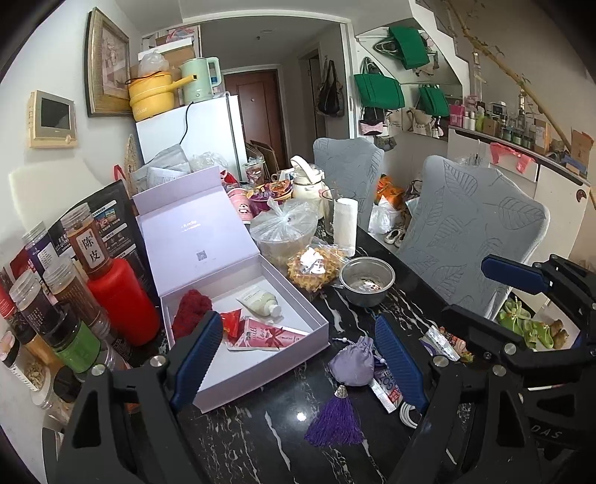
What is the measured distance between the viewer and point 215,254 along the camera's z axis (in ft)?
1.42

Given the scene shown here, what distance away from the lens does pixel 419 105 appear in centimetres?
177.9

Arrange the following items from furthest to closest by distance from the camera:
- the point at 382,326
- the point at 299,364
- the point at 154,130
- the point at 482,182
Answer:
1. the point at 154,130
2. the point at 482,182
3. the point at 299,364
4. the point at 382,326

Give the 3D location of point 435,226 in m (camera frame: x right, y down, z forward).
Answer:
(0.417, -0.075, 0.593)

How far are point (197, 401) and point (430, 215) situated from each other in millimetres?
727

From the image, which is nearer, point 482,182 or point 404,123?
point 482,182

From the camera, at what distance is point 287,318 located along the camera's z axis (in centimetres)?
38.1

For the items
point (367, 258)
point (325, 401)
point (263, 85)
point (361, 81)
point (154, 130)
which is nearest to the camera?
point (325, 401)

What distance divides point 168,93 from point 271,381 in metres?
1.15

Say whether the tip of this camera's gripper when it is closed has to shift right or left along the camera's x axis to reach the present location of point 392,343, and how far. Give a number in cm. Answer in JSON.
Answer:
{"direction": "right", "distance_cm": 4.2}

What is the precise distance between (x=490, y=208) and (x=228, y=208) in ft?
2.20

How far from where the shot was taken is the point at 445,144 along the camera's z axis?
1.59m

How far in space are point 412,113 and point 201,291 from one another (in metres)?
2.52

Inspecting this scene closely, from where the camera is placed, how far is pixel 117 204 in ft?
1.14

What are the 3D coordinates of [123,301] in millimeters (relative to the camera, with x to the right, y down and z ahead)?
(-285, 81, 290)

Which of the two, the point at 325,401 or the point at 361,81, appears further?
the point at 361,81

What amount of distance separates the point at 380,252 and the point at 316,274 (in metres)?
0.20

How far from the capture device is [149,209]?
0.45 metres

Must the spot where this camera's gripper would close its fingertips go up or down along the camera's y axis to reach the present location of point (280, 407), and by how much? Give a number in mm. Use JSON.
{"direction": "down", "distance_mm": 173}

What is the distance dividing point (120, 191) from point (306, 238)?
40.1cm

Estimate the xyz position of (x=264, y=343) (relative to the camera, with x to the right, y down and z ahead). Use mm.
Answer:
(-49, 142, 331)

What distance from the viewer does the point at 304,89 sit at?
2.63 metres

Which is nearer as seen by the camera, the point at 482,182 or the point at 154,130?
the point at 482,182

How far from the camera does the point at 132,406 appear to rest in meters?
0.22

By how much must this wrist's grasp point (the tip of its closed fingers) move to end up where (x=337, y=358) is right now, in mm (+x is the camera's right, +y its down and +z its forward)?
(56, 110, 153)

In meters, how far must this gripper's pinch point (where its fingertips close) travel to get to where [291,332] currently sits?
0.24

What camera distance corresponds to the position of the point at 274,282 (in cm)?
43.7
